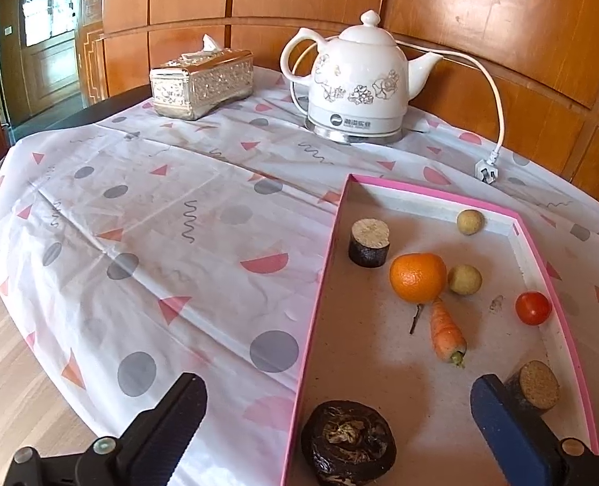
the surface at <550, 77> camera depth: 35 centimetres
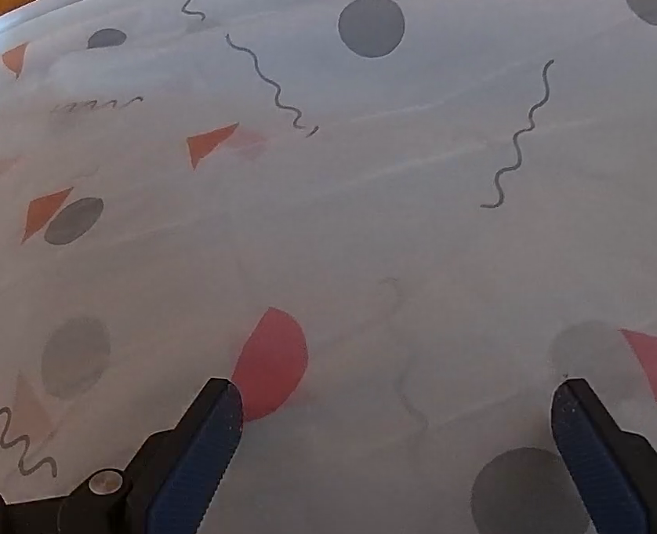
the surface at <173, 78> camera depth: 25 centimetres
